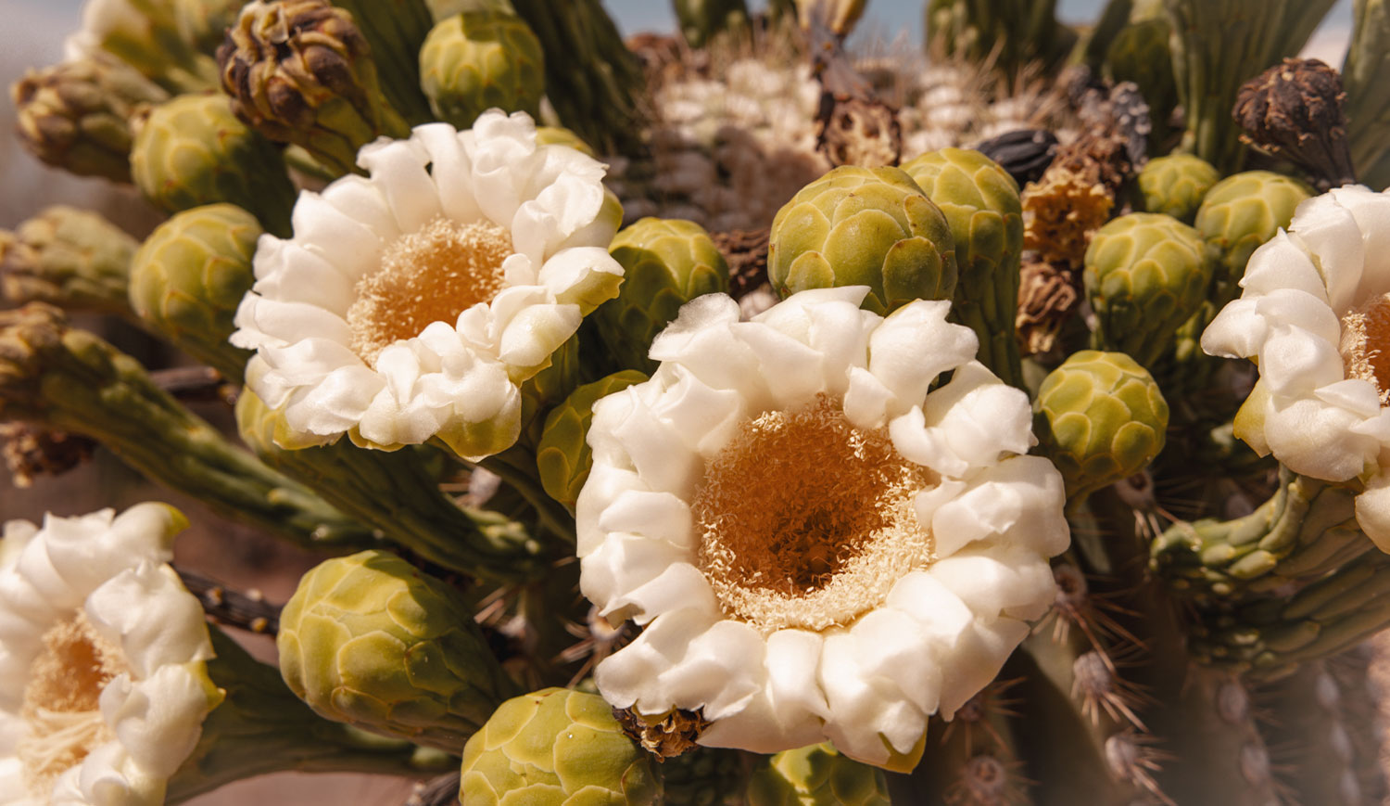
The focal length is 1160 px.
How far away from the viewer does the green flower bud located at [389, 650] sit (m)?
0.228 m
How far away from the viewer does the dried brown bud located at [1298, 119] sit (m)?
0.251 m
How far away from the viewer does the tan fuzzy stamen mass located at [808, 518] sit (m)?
0.222 m
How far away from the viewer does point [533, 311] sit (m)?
0.213 m
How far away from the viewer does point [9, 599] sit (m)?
0.257 m
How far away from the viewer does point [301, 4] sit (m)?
0.264 m
